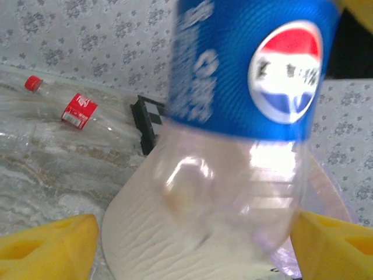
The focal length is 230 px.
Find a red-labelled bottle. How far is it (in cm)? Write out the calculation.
Position in the image: (79, 110)
Edges: (73, 125), (88, 98)
Apparent span = sqrt((88 - 73)**2 + (125 - 98)**2) = 31 px
Actual span ~ 6.3 cm
Depth = focal length * actual span / apparent span = 230 * 6.3 / 31 = 46.7 cm
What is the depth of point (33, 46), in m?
0.482
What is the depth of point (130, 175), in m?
0.501
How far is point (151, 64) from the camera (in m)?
0.695
